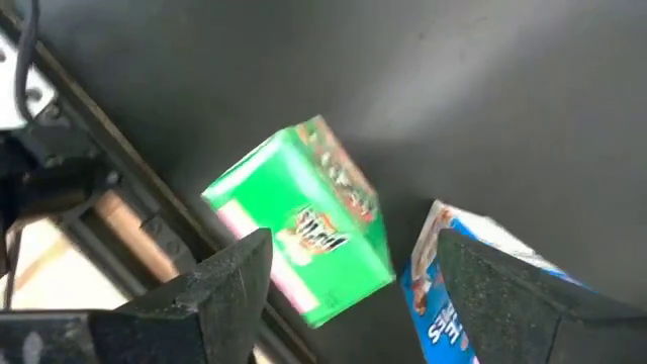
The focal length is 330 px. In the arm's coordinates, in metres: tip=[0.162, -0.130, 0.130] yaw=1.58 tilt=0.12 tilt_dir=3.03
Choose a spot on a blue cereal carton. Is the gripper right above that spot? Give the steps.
Blue cereal carton: at (448, 349)
Going straight down, the gripper lands at: (350, 216)
Error right in the picture ≈ 0.050 m
Error up in the picture ≈ -0.072 m
Picture right, in the arm's axes = (cos(yaw), sin(yaw)) = (cos(1.58), sin(1.58)) = (-0.009, 1.000)
Picture up, in the arm's axes = (-sin(yaw), cos(yaw)) = (-1.000, -0.009)
Move = error right · picture right + error up · picture up = 0.050 · (-0.009, 1.000) + (-0.072) · (-1.000, -0.009) = (0.072, 0.051) m
Target = tip + move = (0.162, -0.130) + (0.072, 0.051) = (0.234, -0.079) m
Distance to move = √(0.072² + 0.051²) = 0.088 m
Lined up (within 0.02 m)? 0.088 ≥ 0.02, so no
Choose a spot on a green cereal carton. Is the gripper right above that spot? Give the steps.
Green cereal carton: at (297, 191)
Going straight down, the gripper lands at: (350, 216)
Error right in the picture ≈ -0.022 m
Error up in the picture ≈ 0.011 m
Picture right, in the arm's axes = (cos(yaw), sin(yaw)) = (cos(1.58), sin(1.58)) = (-0.009, 1.000)
Picture up, in the arm's axes = (-sin(yaw), cos(yaw)) = (-1.000, -0.009)
Move = error right · picture right + error up · picture up = -0.022 · (-0.009, 1.000) + 0.011 · (-1.000, -0.009) = (-0.011, -0.022) m
Target = tip + move = (0.162, -0.130) + (-0.011, -0.022) = (0.151, -0.152) m
Distance to move = √((-0.011)² + (-0.022)²) = 0.025 m
Lined up (within 0.02 m)? 0.025 ≥ 0.02, so no
